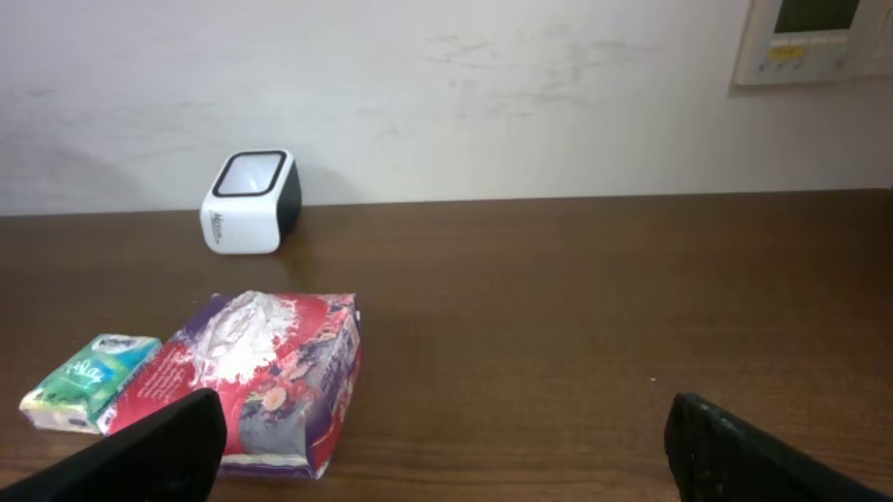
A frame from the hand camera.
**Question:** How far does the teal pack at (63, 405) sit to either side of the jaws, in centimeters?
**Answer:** left 25.3 cm

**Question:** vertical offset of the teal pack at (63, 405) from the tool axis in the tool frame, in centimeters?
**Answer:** down 14.7 cm

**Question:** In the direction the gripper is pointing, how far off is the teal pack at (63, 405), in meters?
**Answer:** approx. 0.154 m

